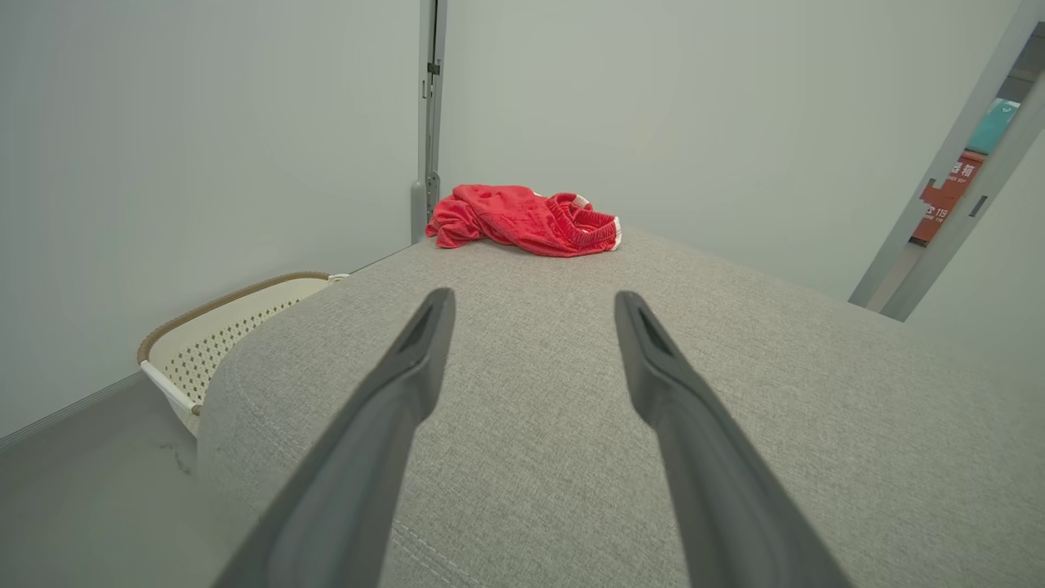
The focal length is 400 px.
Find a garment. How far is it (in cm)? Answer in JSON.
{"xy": [522, 220], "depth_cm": 43.2}
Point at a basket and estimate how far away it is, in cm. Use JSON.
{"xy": [220, 335], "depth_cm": 62.8}
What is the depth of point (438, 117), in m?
0.95
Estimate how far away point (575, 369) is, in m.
0.29
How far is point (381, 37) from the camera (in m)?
0.72
